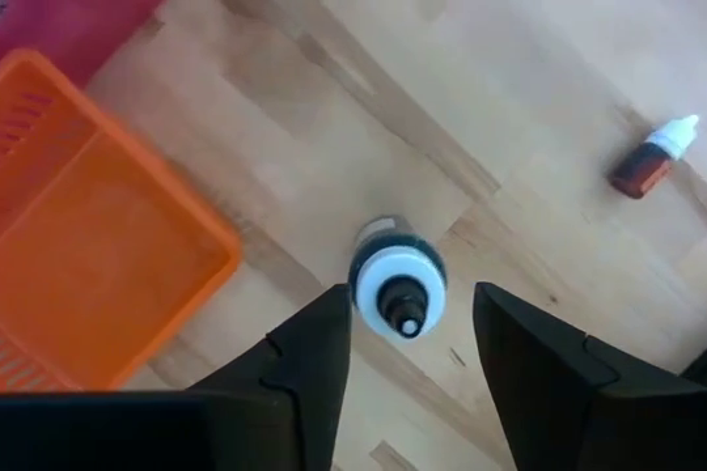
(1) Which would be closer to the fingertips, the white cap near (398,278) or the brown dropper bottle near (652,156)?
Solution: The closer one is the white cap.
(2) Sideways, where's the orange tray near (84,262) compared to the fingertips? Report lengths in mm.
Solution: Maybe 165 mm to the left.
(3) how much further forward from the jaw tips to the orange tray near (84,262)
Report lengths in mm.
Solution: Roughly 104 mm ahead of the tips.
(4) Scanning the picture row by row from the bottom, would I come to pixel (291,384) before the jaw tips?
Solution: Yes.
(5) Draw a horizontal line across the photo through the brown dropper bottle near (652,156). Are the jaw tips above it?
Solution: No.
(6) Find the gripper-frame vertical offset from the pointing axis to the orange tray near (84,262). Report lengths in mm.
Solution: It's 35 mm down.
